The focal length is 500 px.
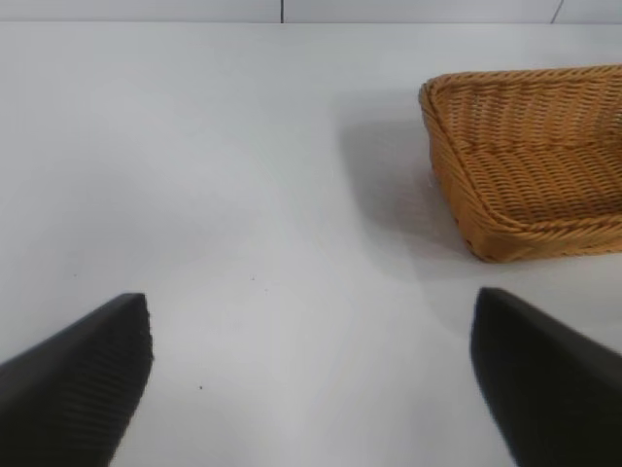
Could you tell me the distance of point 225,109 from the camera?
1.843ft

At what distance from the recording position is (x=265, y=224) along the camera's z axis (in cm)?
46.3

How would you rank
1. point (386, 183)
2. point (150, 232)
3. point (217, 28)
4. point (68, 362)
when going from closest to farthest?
point (68, 362)
point (150, 232)
point (386, 183)
point (217, 28)

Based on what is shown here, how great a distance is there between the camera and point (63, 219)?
17.73 inches

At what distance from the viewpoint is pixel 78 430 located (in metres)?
0.09

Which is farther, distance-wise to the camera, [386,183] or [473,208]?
[386,183]

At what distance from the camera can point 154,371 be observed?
369 mm

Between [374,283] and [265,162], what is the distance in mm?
173

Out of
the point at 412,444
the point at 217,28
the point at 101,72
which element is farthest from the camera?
the point at 217,28

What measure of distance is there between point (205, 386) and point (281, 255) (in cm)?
12.8

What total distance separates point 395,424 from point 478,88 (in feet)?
1.03

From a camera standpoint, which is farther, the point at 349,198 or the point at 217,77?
the point at 217,77

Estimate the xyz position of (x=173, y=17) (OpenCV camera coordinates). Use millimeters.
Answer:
(-188, -266, 661)

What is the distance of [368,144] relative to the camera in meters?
0.54

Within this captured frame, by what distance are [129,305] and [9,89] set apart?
0.56 m

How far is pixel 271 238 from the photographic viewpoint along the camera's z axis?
45.3 cm

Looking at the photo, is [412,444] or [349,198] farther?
[349,198]

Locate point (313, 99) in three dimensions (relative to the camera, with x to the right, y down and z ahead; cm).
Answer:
(-0.4, -14.0, 58.4)

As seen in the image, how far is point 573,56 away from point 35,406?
0.76m

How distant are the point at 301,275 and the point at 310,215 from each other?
6.8 cm

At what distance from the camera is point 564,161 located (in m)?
0.52

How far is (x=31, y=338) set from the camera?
1.243ft

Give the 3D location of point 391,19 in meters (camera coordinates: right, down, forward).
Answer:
(0.103, -0.278, 0.699)
